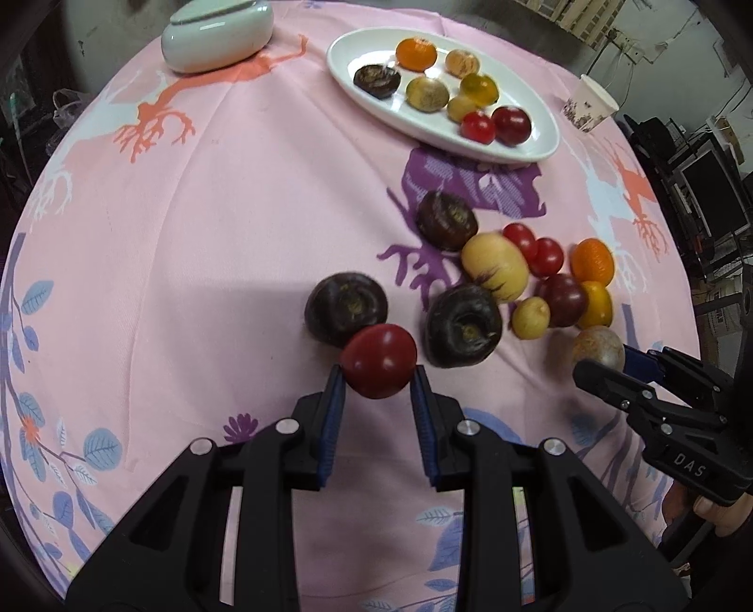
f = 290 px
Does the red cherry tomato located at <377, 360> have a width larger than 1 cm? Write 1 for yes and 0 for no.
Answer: 1
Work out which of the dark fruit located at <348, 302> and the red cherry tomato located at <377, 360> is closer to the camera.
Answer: The red cherry tomato
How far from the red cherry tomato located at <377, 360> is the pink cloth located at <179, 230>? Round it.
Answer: About 15 cm
